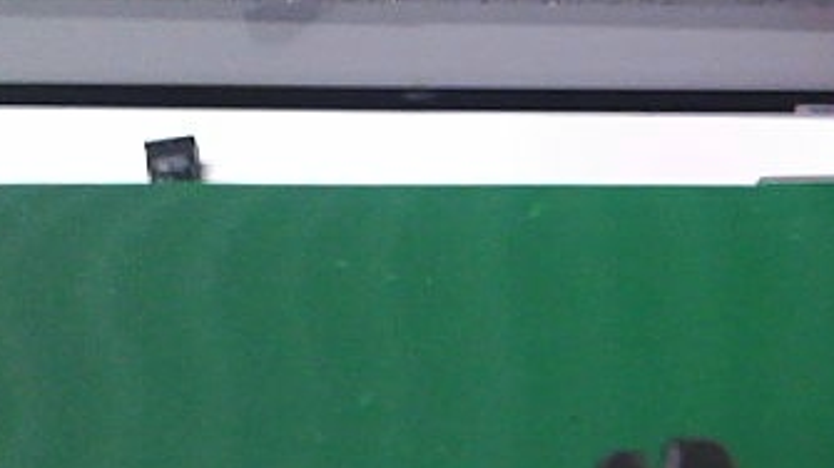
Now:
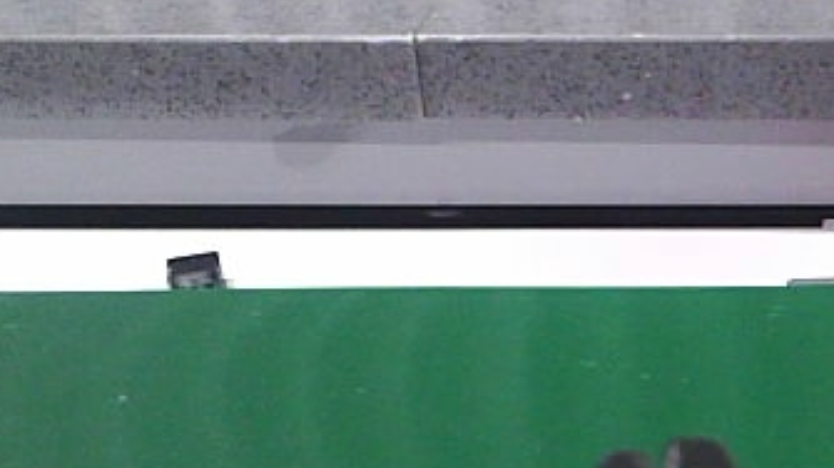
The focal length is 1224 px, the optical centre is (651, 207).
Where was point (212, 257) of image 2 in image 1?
[189, 141]
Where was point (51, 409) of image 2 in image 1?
[40, 305]
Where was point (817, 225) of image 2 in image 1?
[789, 110]
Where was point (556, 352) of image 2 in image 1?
[533, 250]
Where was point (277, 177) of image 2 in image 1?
[251, 56]
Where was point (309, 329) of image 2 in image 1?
[291, 225]
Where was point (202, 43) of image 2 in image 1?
out of view
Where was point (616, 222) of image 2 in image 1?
[591, 105]
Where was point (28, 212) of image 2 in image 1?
[0, 88]
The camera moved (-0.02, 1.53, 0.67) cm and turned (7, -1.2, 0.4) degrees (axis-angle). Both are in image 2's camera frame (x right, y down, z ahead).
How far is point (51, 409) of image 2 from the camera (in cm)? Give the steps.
In image 1: (40, 305)
Lens distortion: small
Without the rotation = (40, 305) rotated by (-7, 1.2, -0.4) degrees = (63, 460)
Shift in y = 460 - 409 = 51 px
Pixels from centre = 460 - 207 = 253 px
Depth = (focal length · move down - pixels from centre · move ahead) / shift = (1224 · 1.53 - 253 · 0.67) / 51 = (1872.72 - 169.51) / 51 = 1703.21 / 51 = 33.4 cm
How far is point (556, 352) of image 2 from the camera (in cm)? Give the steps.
In image 1: (533, 250)
Lens distortion: small
Without the rotation = (533, 250) rotated by (-7, 1.2, -0.4) degrees = (558, 402)
Shift in y = 402 - 352 = 50 px
Pixels from centre = 402 - 207 = 195 px
Depth = (focal length · move down - pixels from centre · move ahead) / shift = (1224 · 1.53 - 195 · 0.67) / 50 = (1872.72 - 130.65) / 50 = 1742.07 / 50 = 34.8 cm
